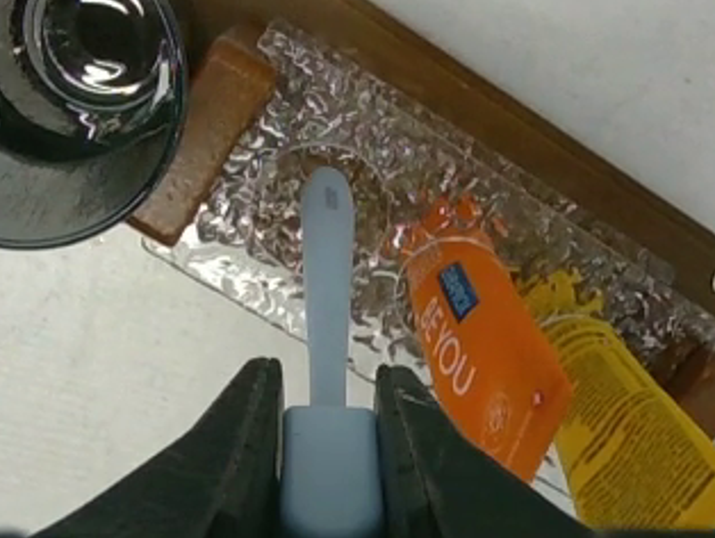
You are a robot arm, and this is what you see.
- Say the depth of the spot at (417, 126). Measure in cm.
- Roughly 25.7 centimeters.
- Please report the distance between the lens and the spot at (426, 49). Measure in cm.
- Roughly 31.4 centimeters.
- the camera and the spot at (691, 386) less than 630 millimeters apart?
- Yes.
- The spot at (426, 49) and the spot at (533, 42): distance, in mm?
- Roughly 49 millimeters.
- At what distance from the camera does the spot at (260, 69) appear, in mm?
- Roughly 238 millimeters.
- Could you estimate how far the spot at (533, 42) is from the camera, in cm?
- Roughly 33.8 centimeters.
